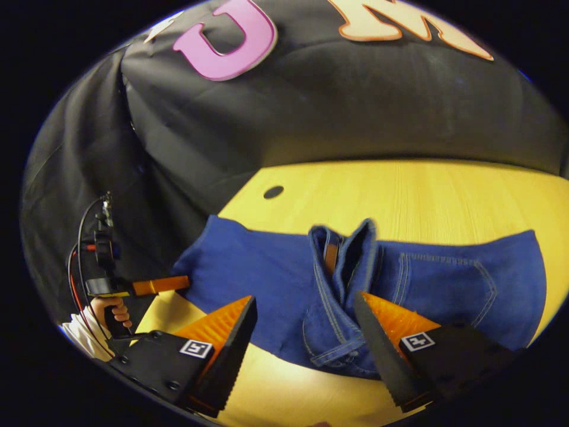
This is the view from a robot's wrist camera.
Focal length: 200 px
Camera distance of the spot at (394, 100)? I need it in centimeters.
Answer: 26.5 cm
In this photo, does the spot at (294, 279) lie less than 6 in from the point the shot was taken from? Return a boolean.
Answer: false
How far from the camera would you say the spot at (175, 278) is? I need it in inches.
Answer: 13.3 in
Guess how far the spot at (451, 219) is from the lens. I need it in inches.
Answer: 9.2 in
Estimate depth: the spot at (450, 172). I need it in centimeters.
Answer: 29.4 cm
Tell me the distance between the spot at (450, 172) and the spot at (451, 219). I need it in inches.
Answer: 6.1 in
